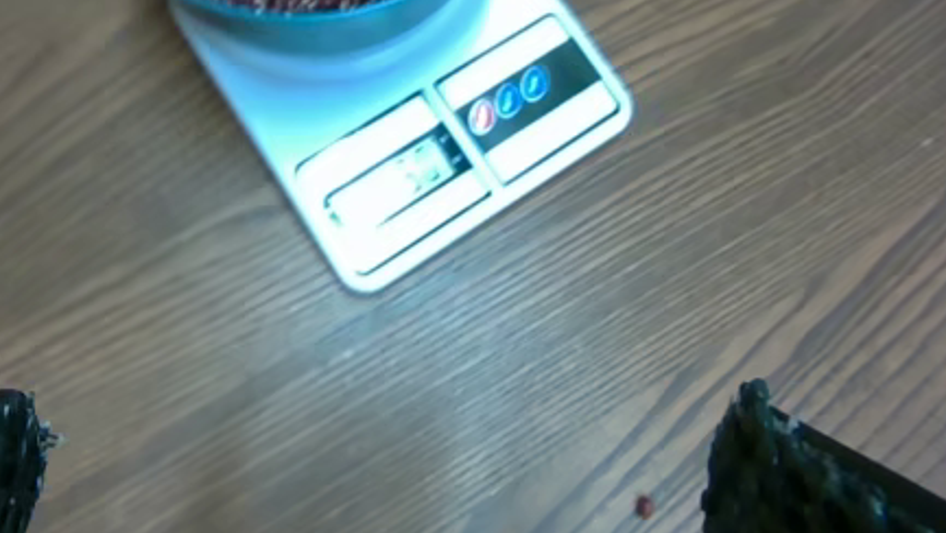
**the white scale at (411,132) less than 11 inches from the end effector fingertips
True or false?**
true

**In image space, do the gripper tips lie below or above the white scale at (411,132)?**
below

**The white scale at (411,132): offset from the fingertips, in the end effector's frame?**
right by 0.4 inches, then down by 1.8 inches, then forward by 8.6 inches

